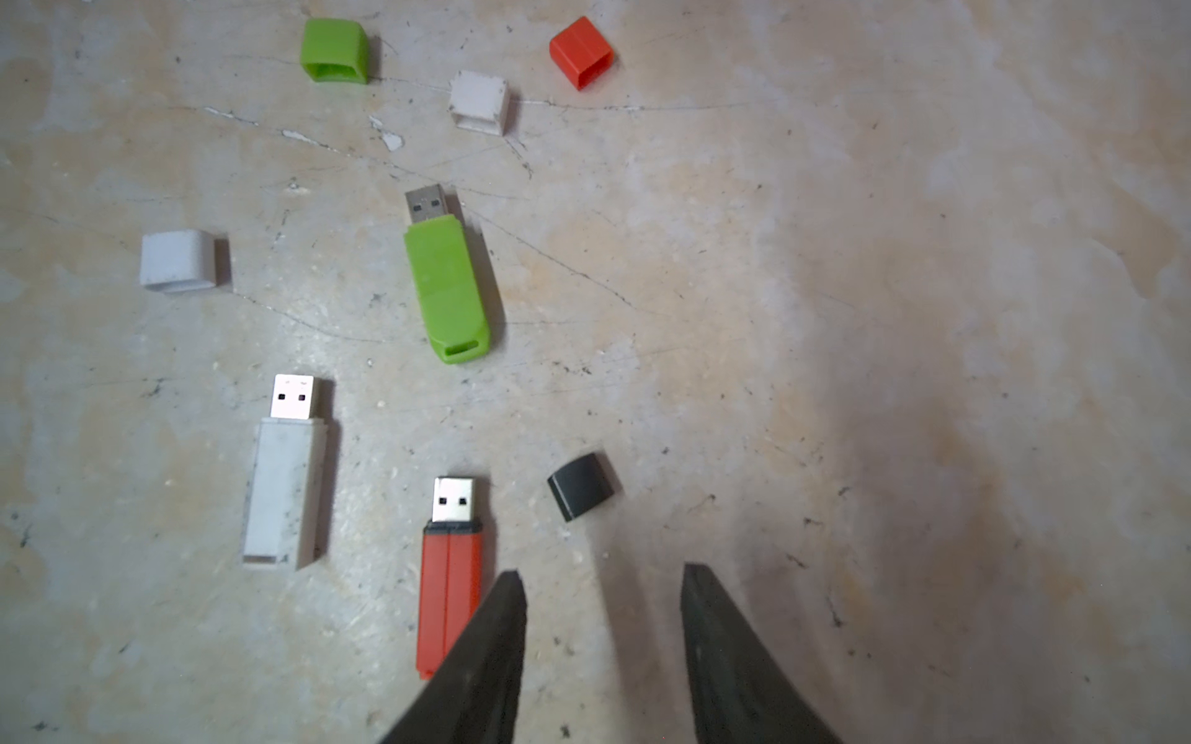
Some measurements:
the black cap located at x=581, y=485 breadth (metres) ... 0.018
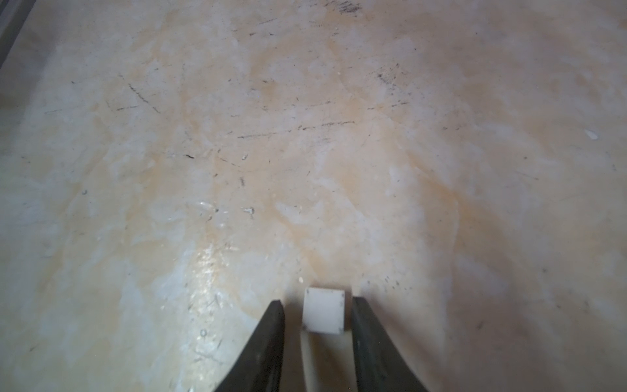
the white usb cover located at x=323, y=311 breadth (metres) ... 0.019
